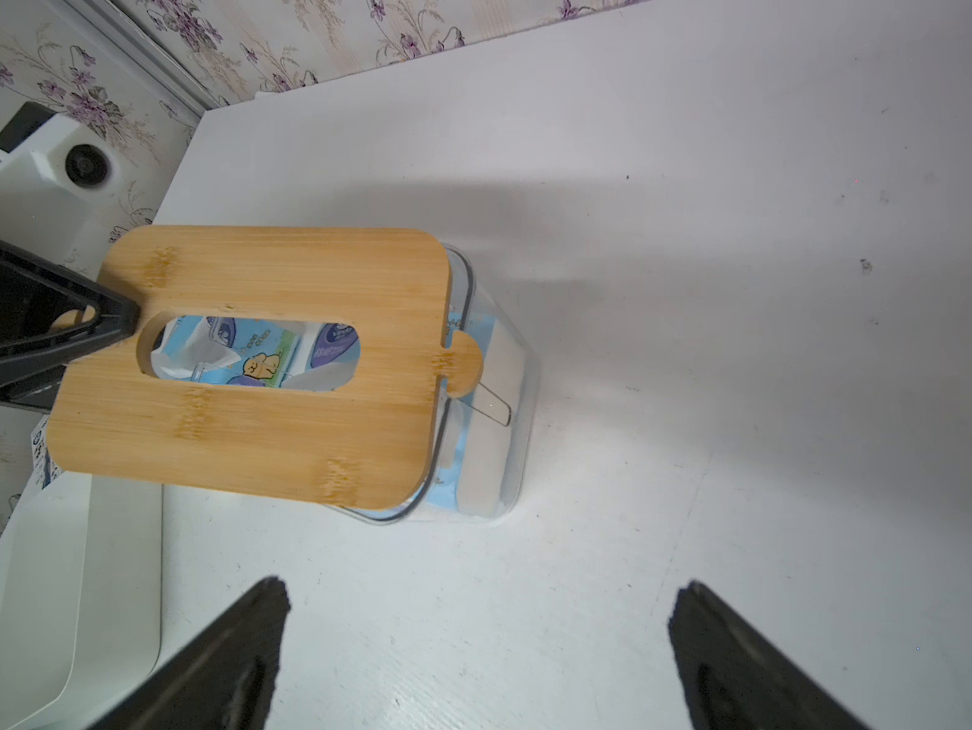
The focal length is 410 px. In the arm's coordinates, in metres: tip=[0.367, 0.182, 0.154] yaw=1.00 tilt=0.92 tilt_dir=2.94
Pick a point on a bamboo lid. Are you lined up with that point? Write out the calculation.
Bamboo lid: pixel (272, 422)
Spot straight below the gripper: (594, 570)
Error right in the image ~ -0.096 m
Error up in the image ~ 0.054 m
Image right, in the arm's axes = (cos(yaw), sin(yaw)) = (cos(1.00), sin(1.00)) = (0.540, 0.841)
Image up, in the arm's axes = (-sin(yaw), cos(yaw)) = (-0.841, 0.540)
Move = error right * image right + error up * image up = -0.096 * (0.540, 0.841) + 0.054 * (-0.841, 0.540) = (-0.097, -0.052) m
New position = tip + move = (0.367, 0.182) + (-0.097, -0.052) = (0.270, 0.130) m
Distance to move = sqrt((-0.097)**2 + (-0.052)**2) = 0.110 m
Lined up (within 0.02 m)? 0.110 >= 0.02, so no
